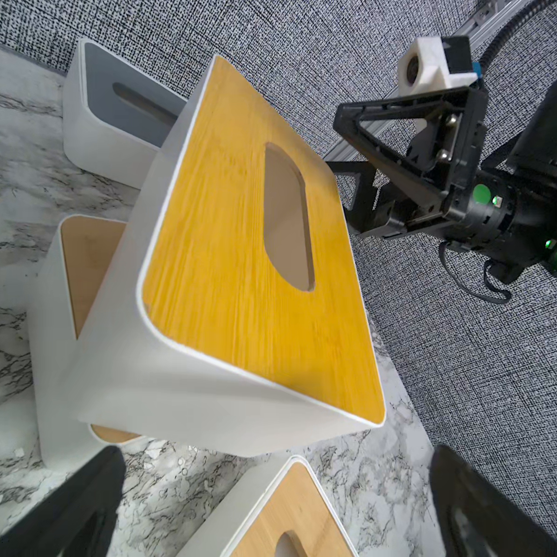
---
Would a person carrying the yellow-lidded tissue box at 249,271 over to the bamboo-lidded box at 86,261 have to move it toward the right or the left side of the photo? Left.
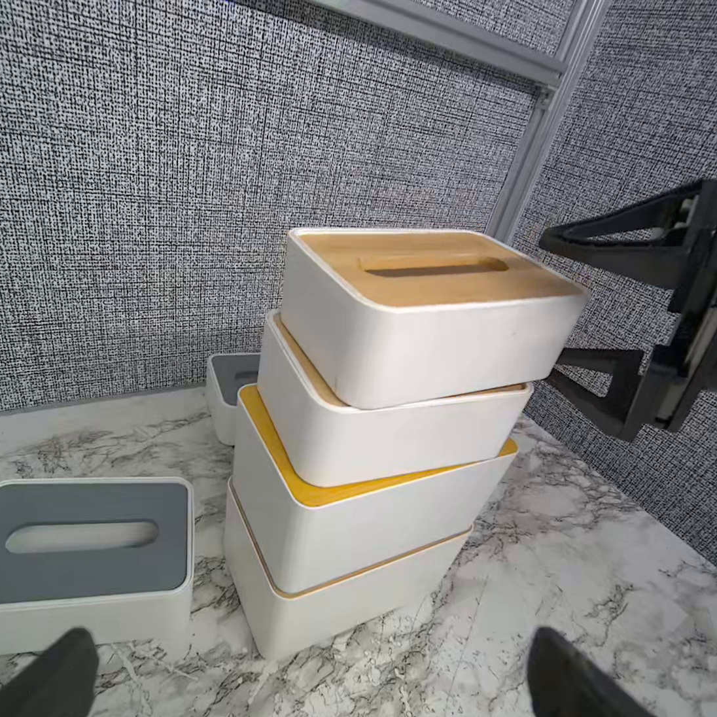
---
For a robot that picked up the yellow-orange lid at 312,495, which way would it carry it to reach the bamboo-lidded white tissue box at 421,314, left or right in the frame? Right.
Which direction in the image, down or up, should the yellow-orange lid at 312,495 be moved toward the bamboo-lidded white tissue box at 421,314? Up.
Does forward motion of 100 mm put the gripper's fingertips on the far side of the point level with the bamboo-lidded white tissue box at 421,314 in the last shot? No.
